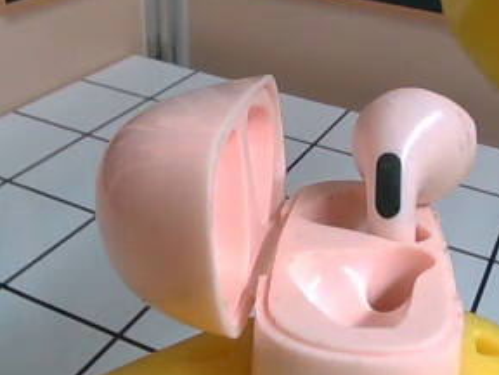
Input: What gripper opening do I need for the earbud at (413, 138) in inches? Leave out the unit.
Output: 0.6
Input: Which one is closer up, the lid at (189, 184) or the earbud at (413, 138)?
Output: lid
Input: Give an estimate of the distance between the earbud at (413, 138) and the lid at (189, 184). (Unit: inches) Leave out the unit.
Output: 1.3
